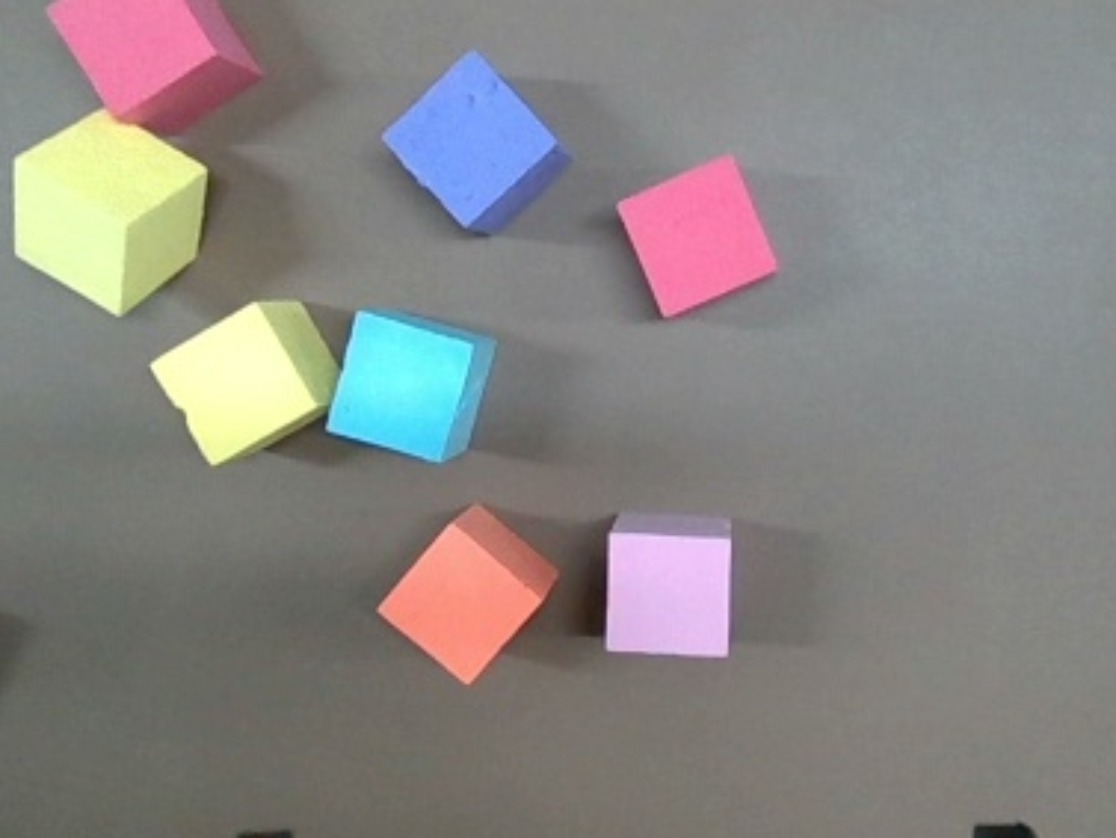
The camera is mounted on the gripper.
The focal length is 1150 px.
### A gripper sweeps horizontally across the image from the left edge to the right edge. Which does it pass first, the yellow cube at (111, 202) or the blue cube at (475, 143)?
The yellow cube.

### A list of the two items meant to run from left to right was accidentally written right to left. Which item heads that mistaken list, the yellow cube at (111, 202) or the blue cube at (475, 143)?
The blue cube.

